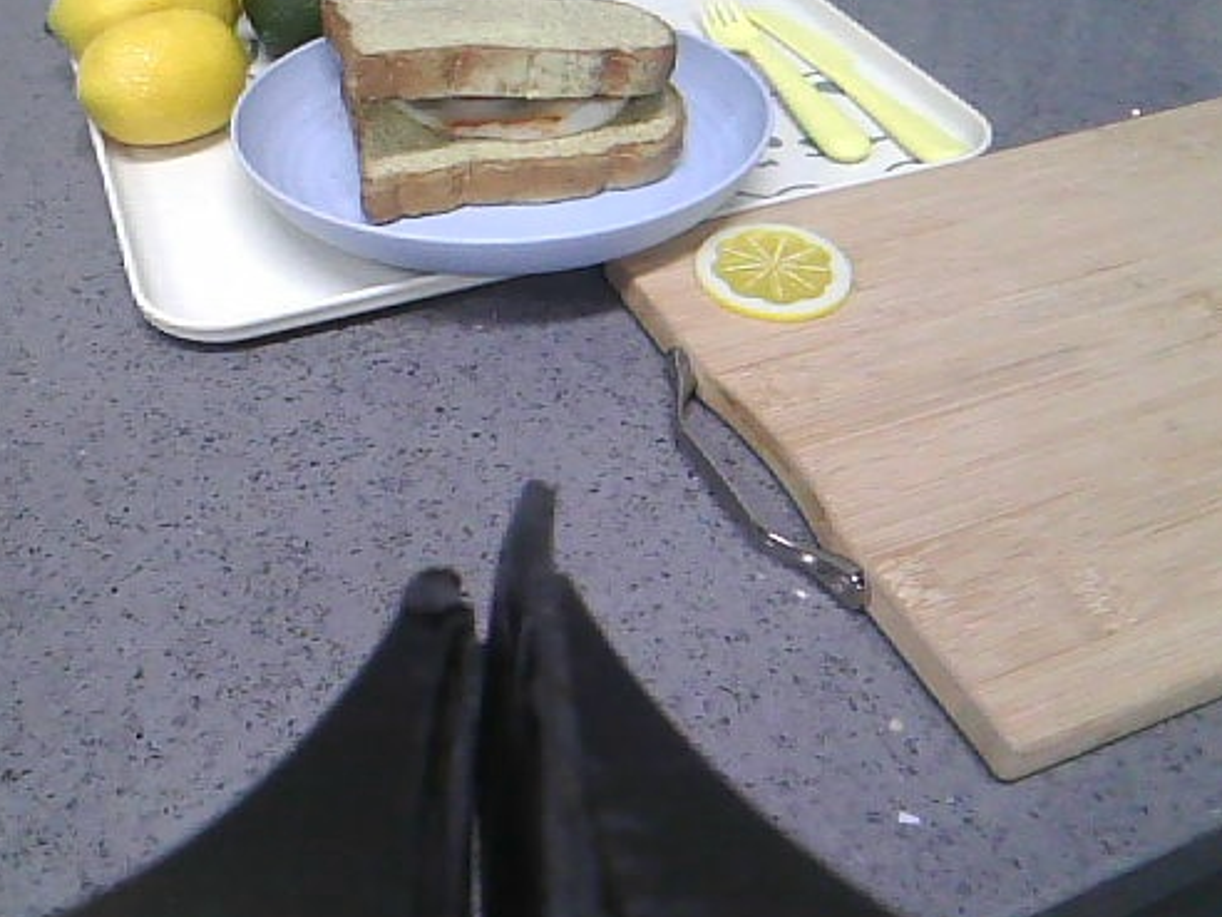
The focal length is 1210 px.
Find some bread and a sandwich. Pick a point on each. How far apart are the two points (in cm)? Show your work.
Bread: pixel (416, 45), depth ≈ 46.1 cm
Sandwich: pixel (488, 100), depth ≈ 48.4 cm
Offset across the image ≈ 3.1 cm
Depth offset = 48.4 - 46.1 = 2.3 cm
Total distance = sqrt(offset across the image^2 + depth offset^2) = sqrt(3.1^2 + 2.3^2) = 3.9 cm
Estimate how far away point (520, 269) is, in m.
0.44
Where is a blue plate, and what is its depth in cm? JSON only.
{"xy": [289, 125], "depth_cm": 53.6}
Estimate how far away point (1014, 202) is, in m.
0.49
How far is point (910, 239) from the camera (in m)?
0.47
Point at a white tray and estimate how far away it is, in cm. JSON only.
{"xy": [217, 269], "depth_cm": 48.2}
